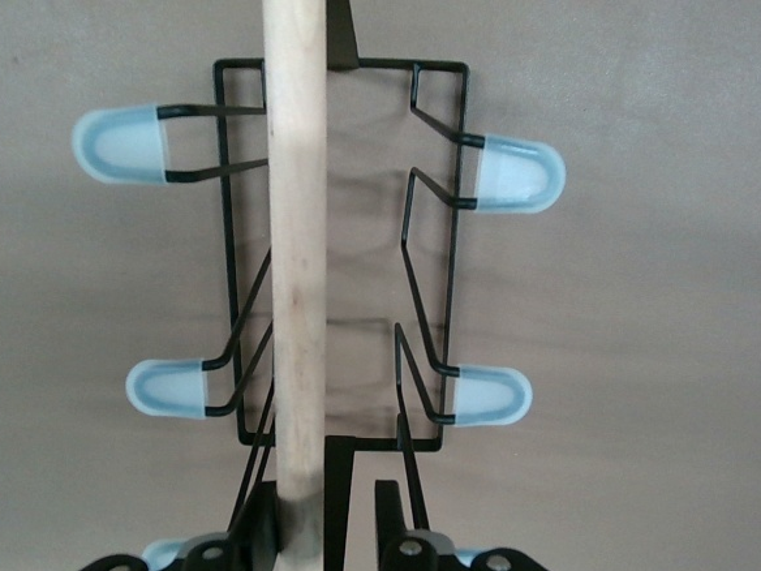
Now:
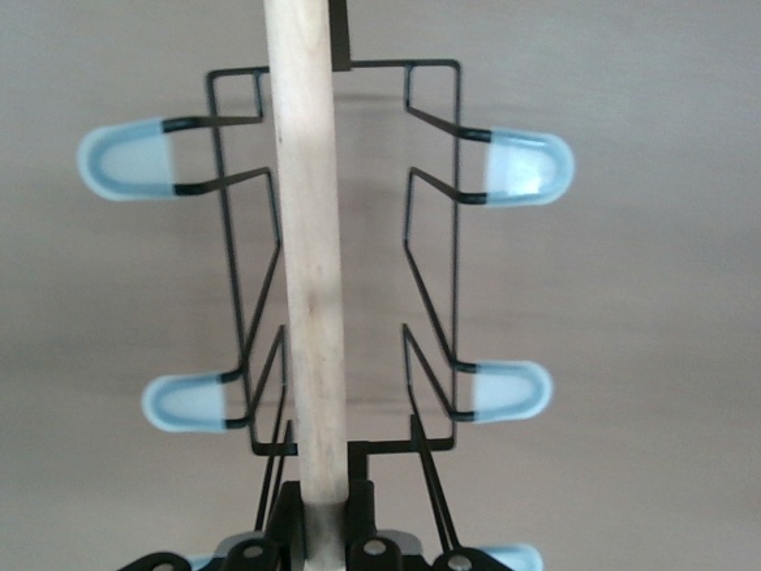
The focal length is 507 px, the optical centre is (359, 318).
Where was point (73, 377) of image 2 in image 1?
hidden
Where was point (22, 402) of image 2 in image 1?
[231, 484]
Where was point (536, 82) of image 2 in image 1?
out of view
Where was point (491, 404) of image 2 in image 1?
moved
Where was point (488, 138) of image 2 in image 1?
moved
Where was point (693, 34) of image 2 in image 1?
out of view
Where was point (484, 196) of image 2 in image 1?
moved
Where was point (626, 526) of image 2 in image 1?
out of view
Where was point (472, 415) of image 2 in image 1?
moved
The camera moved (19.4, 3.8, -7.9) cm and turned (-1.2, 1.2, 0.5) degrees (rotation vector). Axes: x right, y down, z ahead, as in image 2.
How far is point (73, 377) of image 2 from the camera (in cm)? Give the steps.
In image 1: hidden, so can't triangulate
Estimated depth ~ 42.2 cm
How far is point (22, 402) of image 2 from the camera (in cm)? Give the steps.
In image 1: (231, 484)
Lens distortion: small
Corrected for the turn = (231, 484) rotated by (1.2, -1.2, -0.5) degrees = (222, 474)
Disparity in x = 222 - 22 = 200 px
Pixels from centre = 222 - 359 = -137 px
Depth = (focal length * move right - pixels from centre * move ahead) / disparity = (507 * 19.4 - (-137) * (-7.9)) / 200 = (9835.8 - 1082.3) / 200 = 8753.5 / 200 = 43.8 cm
